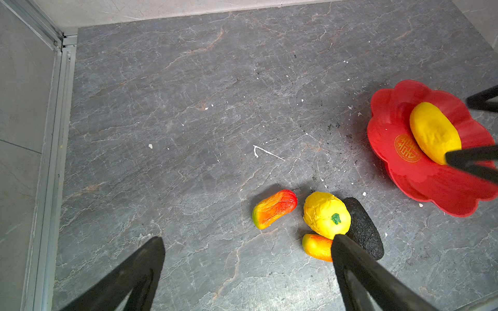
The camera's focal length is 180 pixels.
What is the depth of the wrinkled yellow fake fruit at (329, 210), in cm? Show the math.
Physical size: about 6.0 cm
Edge pixels: (314, 230), (339, 199)
Size in the image = sqrt((339 - 314)^2 + (230 - 199)^2) = 40 px
Depth = focal length * physical size / size in the image = 180 * 6.0 / 40 = 27.0 cm
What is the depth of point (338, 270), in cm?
8.8
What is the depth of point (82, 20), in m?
0.426
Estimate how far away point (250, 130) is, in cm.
36.3
